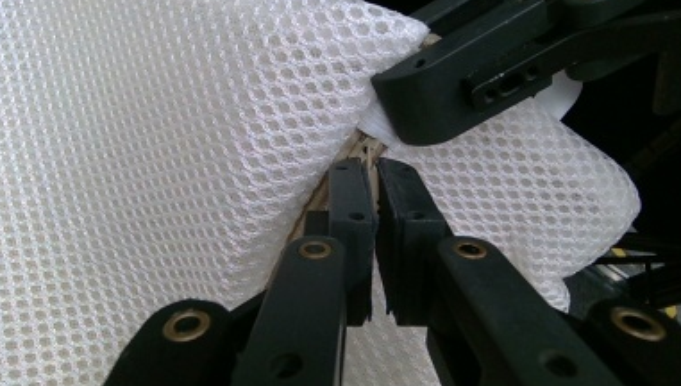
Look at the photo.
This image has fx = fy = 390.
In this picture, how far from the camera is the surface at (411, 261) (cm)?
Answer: 7.9 centimeters
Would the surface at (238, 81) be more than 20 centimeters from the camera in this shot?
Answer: no
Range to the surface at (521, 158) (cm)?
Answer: 12.4 centimeters
